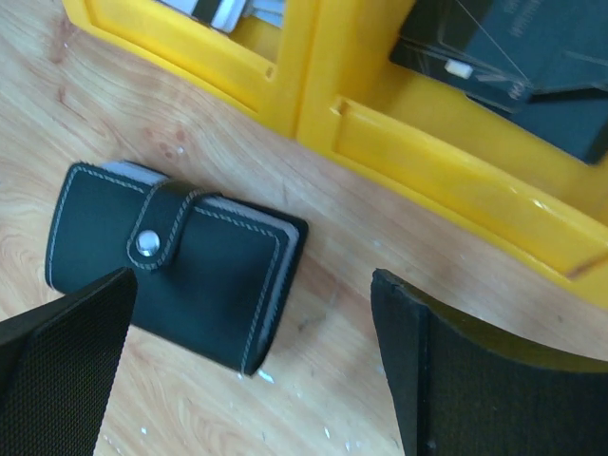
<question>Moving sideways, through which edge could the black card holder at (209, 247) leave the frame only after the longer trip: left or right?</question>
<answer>right</answer>
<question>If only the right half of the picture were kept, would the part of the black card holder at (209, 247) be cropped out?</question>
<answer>yes</answer>
